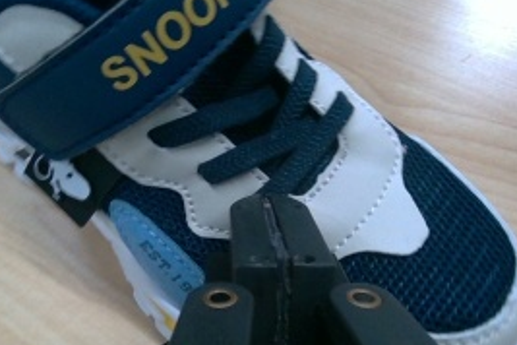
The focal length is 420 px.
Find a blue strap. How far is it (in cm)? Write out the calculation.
Position in the image: (140, 55)
Opposite edges: (115, 8), (177, 90)
Apparent size = √((177 - 115)² + (90 - 8)²) = 103 px
True size ≈ 2.5 cm
Depth = focal length × true size / apparent size = 420 × 2.5 / 103 = 10.2 cm
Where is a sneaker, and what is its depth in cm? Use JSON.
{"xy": [101, 119], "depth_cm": 11.8}
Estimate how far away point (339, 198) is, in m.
0.116
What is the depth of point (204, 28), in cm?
10.9
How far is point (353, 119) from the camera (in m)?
0.138
